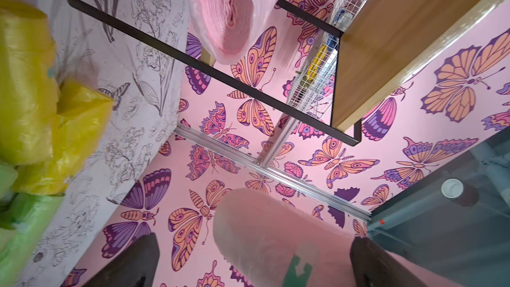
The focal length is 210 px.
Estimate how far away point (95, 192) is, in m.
0.44
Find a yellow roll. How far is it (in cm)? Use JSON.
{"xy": [14, 47], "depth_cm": 16.5}
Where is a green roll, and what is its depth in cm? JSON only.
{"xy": [30, 213], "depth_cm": 25.4}
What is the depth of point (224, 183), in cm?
81.0
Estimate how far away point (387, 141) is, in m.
0.73
